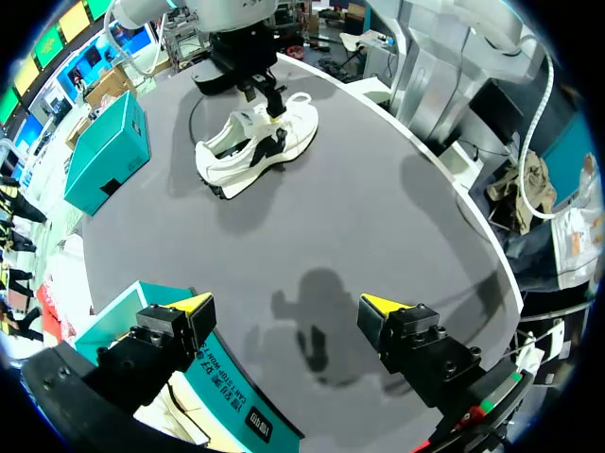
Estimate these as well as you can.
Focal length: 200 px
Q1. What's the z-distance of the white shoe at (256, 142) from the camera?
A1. 327 mm, roughly.

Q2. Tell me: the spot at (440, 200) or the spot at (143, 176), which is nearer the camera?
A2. Should be the spot at (440, 200).

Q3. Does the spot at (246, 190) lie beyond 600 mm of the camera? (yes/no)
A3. no

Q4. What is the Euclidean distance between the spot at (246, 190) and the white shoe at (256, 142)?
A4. Roughly 104 mm.

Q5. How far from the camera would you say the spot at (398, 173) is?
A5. About 393 mm.

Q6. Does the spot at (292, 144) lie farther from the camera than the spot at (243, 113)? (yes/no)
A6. yes

